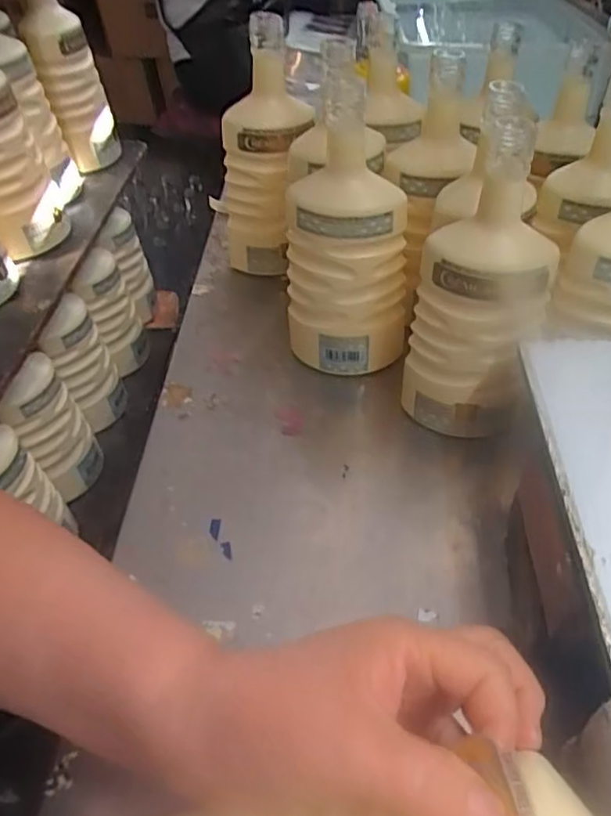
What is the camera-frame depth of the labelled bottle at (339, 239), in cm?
54.0
